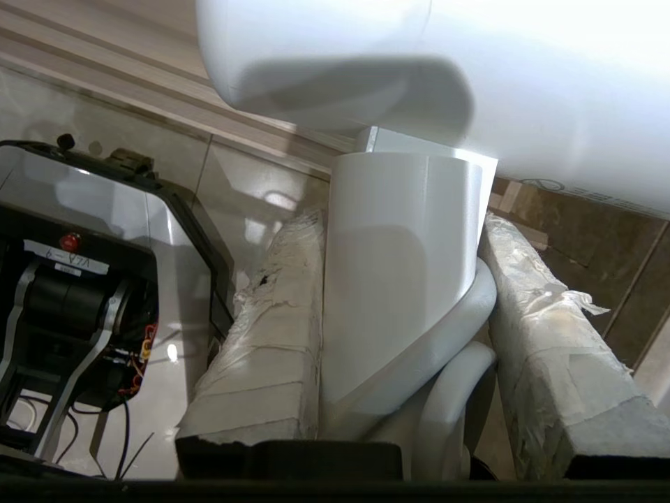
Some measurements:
### What's the range from the camera to point 269,162 in centimetres? A rough figure will do. Format: JSON
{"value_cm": 88}

### Please tell me the depth of point 174,215 as seen from the camera. Give it in centimetres. A rough figure will do. Format: JSON
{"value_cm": 72}

### quick q: point 190,370 farther from cam than point 620,336? Format: JSON
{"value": true}

